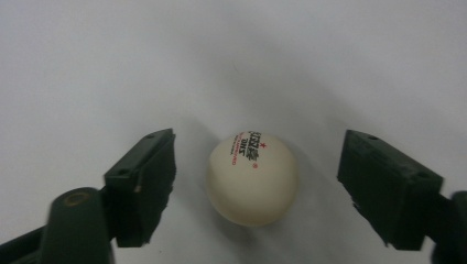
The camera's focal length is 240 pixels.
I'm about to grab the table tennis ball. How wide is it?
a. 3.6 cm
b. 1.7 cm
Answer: a
